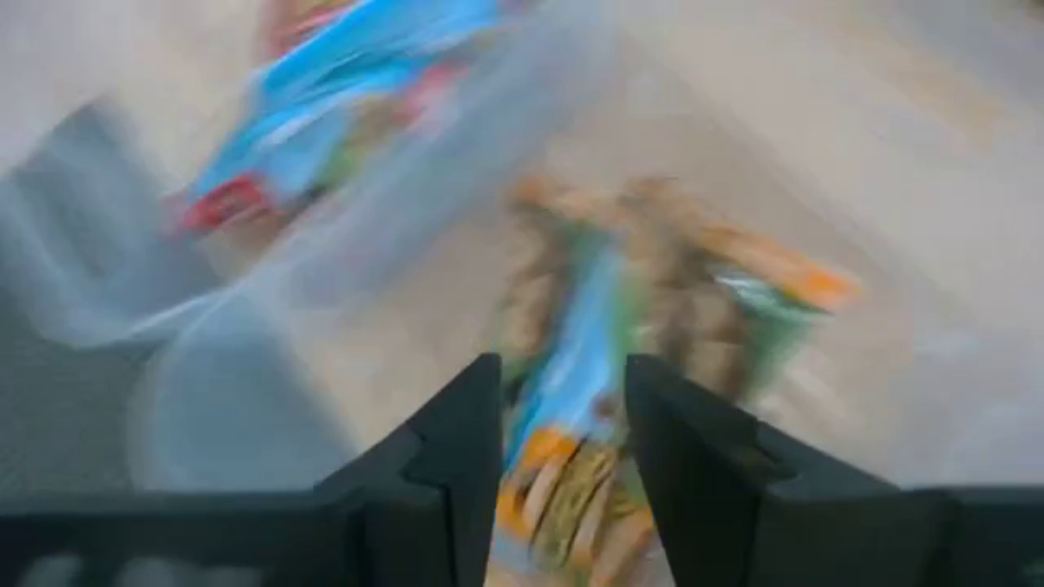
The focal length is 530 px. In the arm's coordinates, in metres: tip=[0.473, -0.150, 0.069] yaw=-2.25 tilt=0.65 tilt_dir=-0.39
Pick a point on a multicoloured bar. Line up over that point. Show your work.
Multicoloured bar: pixel (561, 406)
Where the gripper would land: (593, 395)
Error right in the image: about -0.010 m
Error up in the image: about -0.004 m
Image right, in the arm's axes = (cos(yaw), sin(yaw)) = (cos(-2.25), sin(-2.25)) = (-0.628, -0.778)
Image up, in the arm's axes = (-sin(yaw), cos(yaw)) = (0.778, -0.628)
Move = error right * image right + error up * image up = -0.010 * (-0.628, -0.778) + (-0.004) * (0.778, -0.628) = (0.003, 0.010) m
Target = tip + move = (0.473, -0.150) + (0.003, 0.010) = (0.476, -0.140) m
Length of the move = sqrt(0.003^2 + 0.010^2) = 0.010 m
Lined up before moving (within 0.02 m)? 0.010 < 0.02, so yes
